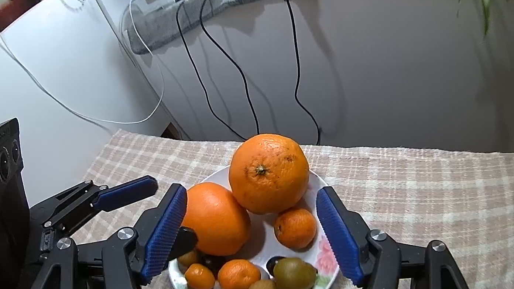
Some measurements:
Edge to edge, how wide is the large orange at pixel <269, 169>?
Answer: 6.8 cm
